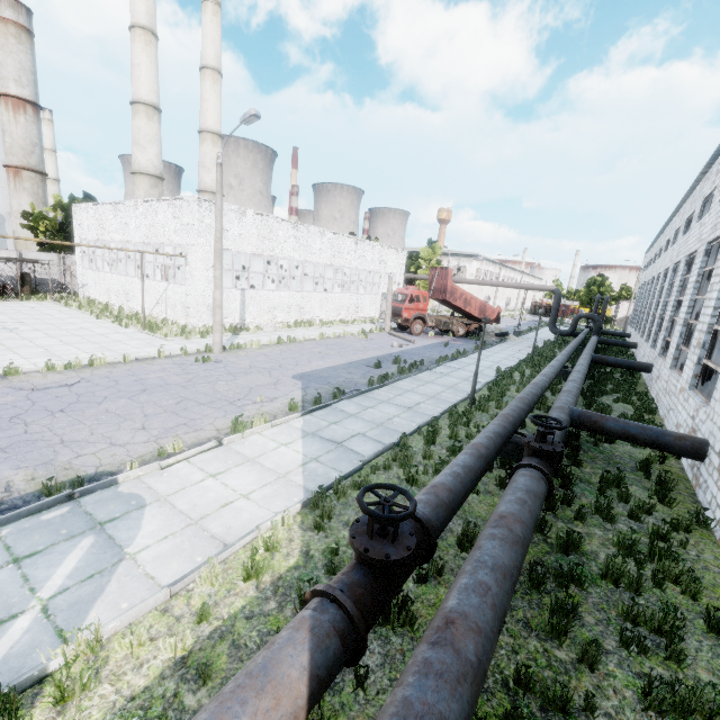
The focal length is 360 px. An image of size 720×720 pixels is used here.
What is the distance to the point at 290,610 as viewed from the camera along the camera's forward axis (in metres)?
4.65

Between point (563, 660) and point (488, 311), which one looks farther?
point (488, 311)

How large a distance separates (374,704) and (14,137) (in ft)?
300

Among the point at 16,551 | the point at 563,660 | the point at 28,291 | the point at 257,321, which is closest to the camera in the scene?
the point at 563,660

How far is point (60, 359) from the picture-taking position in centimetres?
1418

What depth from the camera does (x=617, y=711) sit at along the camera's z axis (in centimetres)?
387

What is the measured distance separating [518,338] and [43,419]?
35.7 m

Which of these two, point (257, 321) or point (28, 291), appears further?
point (28, 291)

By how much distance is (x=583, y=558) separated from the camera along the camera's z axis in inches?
241

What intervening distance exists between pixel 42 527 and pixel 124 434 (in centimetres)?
332

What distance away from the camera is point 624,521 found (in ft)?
23.9

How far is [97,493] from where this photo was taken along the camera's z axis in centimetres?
653

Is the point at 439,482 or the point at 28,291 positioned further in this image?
the point at 28,291

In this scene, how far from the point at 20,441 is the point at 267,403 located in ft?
19.3

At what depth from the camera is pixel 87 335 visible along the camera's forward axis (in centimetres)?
1859

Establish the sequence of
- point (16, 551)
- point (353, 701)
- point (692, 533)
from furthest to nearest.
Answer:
point (692, 533) → point (16, 551) → point (353, 701)

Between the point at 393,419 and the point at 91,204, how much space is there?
103 feet

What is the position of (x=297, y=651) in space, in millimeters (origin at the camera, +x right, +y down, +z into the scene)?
(-502, 2346, 2893)

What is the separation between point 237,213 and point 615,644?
82.9 feet

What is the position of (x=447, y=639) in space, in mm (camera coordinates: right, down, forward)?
(755, 2421, 3117)

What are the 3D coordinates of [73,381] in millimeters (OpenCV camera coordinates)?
(-9370, 718, 11781)

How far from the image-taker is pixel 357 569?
377 cm

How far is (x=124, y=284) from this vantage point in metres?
27.1
